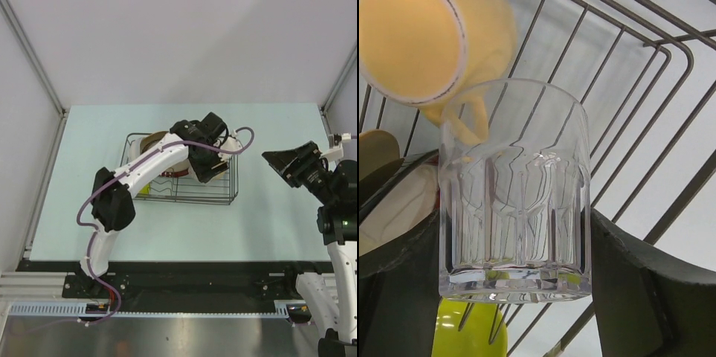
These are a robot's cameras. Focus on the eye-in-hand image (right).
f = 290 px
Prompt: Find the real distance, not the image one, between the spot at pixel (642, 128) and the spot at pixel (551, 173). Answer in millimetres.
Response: roughly 176 mm

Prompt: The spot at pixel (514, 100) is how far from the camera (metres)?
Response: I'd estimate 0.116 m.

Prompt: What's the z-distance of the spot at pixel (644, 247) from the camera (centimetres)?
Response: Its depth is about 9.4 cm.

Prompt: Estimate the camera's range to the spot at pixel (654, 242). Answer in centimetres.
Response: 31.6 cm from the camera.

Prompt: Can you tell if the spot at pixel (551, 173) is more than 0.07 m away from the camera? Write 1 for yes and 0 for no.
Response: 1

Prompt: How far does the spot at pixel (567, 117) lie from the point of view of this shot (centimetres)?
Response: Depth: 12.0 cm.

